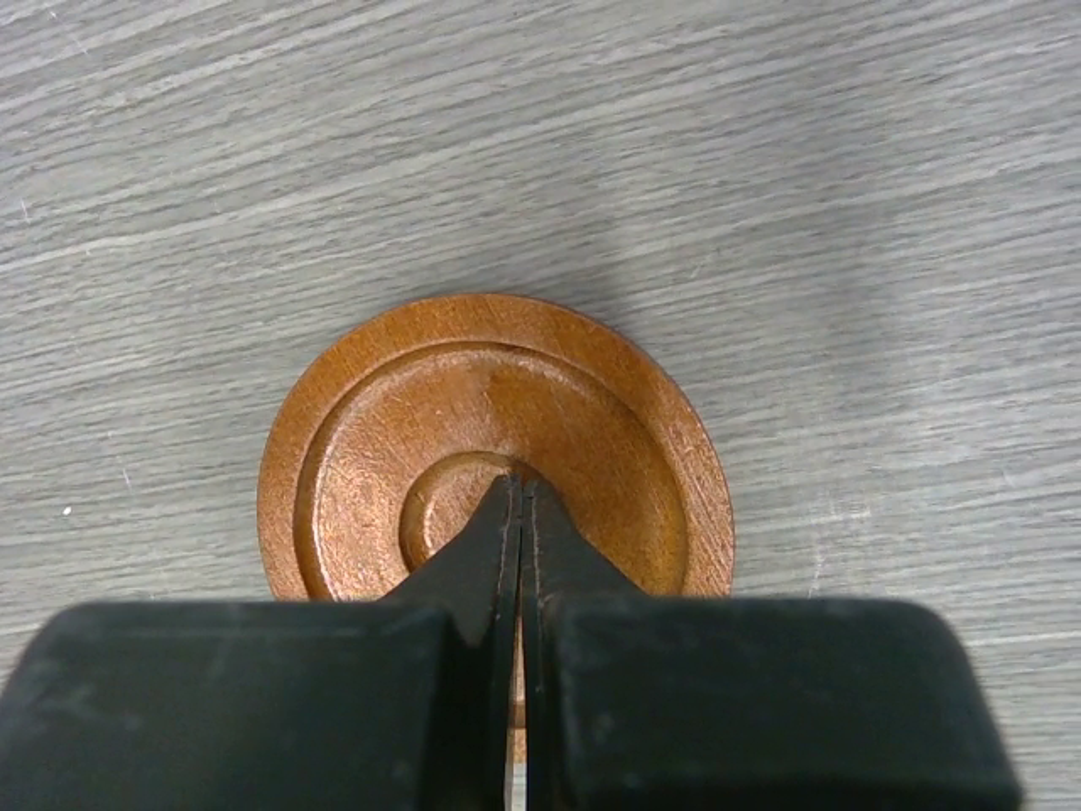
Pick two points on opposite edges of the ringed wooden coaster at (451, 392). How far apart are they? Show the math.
True span ≈ 9.9 cm
Opposite edges: (265, 448), (709, 444)
Span in pixels = sqrt((709 - 265)^2 + (448 - 444)^2) = 444 px
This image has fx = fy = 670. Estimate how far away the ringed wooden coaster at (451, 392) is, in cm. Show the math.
Distance = focal length * true span / span in pixels = 670 * 9.9 / 444 = 14.9 cm
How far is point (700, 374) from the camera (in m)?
0.143
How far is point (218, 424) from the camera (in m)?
0.166
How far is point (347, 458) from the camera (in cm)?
15.4
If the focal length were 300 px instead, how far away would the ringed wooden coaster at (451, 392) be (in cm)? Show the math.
Distance = focal length * true span / span in pixels = 300 * 9.9 / 444 = 6.7 cm
